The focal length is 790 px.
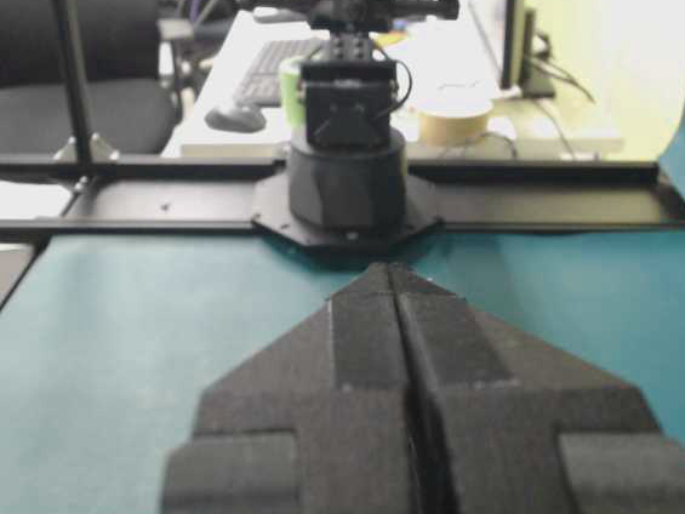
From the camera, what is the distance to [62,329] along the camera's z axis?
23.24 inches

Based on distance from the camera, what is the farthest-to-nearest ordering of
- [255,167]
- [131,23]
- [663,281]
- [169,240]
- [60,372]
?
[131,23]
[255,167]
[169,240]
[663,281]
[60,372]

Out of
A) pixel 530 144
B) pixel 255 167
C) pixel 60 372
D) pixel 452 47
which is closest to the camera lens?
pixel 60 372

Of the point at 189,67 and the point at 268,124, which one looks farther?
the point at 189,67

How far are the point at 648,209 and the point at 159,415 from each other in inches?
19.07

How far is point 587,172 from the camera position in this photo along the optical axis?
0.788m

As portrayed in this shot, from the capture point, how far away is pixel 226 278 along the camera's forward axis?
649mm

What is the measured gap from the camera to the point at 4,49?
187.8 cm

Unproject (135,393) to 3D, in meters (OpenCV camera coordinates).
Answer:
(-0.138, 0.091, 0.524)

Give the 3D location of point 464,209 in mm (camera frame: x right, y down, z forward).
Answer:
(115, -45, 738)

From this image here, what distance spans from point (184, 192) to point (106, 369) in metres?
0.283

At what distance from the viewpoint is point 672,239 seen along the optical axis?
68.5cm

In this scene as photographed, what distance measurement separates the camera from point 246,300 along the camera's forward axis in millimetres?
621

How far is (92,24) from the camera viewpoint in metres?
1.852

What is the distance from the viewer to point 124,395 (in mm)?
522

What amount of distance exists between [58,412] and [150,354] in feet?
0.252

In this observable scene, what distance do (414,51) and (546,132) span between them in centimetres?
42.3

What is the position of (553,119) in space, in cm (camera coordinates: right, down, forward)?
(28.7, -18.7, 107.4)

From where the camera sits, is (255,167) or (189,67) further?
(189,67)

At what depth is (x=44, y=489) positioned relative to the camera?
0.455 meters

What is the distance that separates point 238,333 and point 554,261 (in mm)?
269

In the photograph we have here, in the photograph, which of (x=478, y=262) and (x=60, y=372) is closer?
(x=60, y=372)

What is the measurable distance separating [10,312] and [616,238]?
507 millimetres
